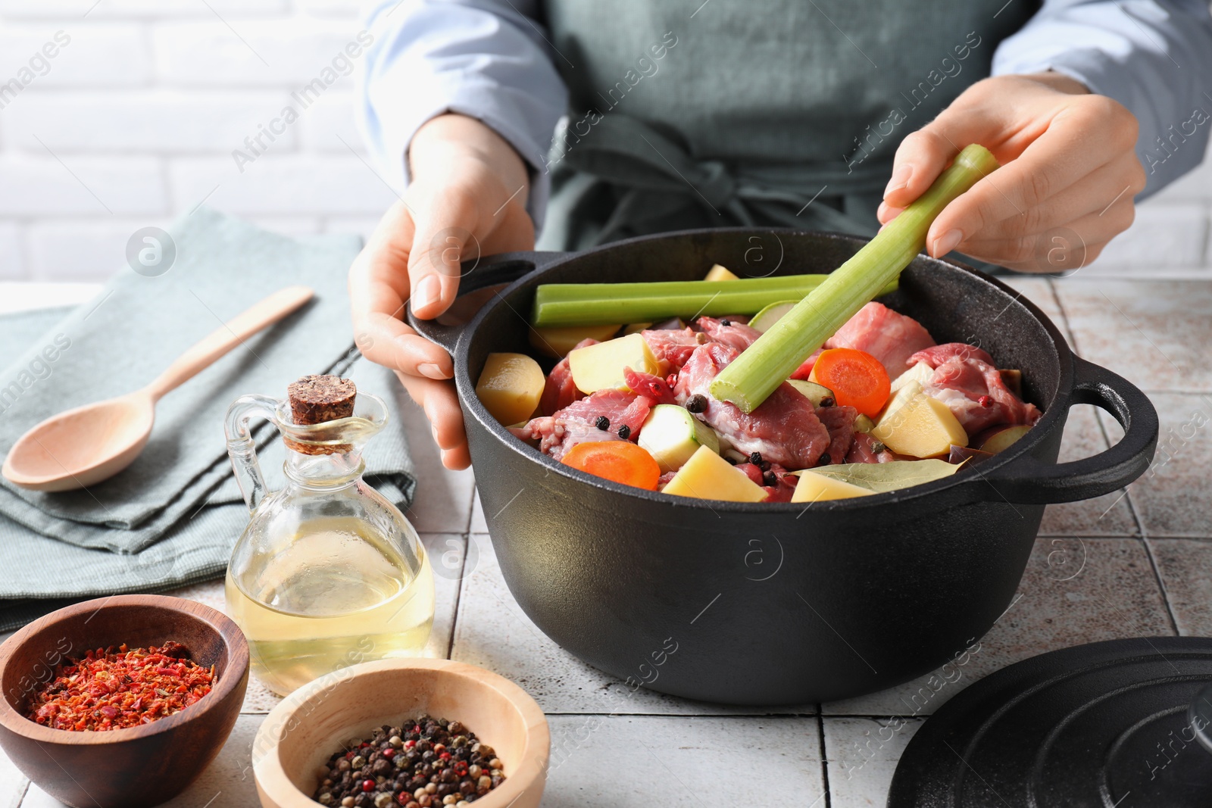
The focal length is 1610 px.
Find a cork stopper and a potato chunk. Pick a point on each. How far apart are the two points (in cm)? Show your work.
Cork stopper: at (320, 406), depth ≈ 65.8 cm
Potato chunk: at (713, 480), depth ≈ 64.9 cm
Difference across the image ≈ 16.3 cm
Depth difference = 65.8 − 64.9 = 0.9 cm
Total distance = √(difference across the image² + depth difference²) = √(16.3² + 0.9²) = 16.3 cm
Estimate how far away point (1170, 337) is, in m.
0.998
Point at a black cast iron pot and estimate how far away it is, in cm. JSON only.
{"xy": [779, 556], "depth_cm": 60.8}
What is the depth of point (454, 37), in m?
1.037
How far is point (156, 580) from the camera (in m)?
0.774
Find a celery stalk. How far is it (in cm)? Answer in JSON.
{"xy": [666, 301], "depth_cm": 79.8}
